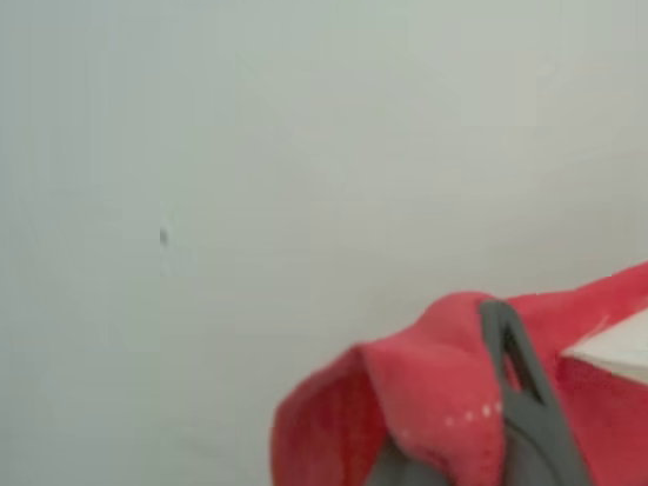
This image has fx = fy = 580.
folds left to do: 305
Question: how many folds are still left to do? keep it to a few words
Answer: 305 folds left

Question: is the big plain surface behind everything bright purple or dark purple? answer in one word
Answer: grey

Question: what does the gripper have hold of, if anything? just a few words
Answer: some red fabric

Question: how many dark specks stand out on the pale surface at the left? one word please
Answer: one

Question: From the spot @ column 180, row 60, how far is the spot at pixel column 638, row 177, in mm? A rough figure will do. Answer in JSON.
Answer: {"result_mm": 323}

